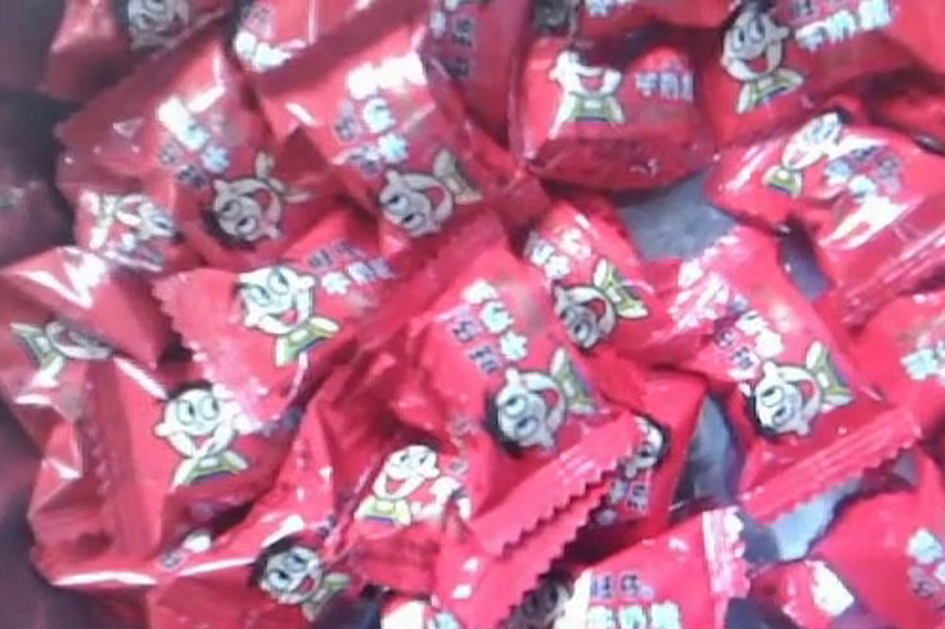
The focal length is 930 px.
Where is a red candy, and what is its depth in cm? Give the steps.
Location: (605, 127)
Edge pixels: (520, 110), (704, 120)
Size in the image = sqrt((704 - 520)^2 + (120 - 110)^2) = 184 px
Real size ≈ 3.0 cm
Distance = focal length * real size / size in the image = 930 * 3.0 / 184 = 15.2 cm
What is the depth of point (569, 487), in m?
0.131
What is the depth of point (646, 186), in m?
0.158
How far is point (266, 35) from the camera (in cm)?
14.6
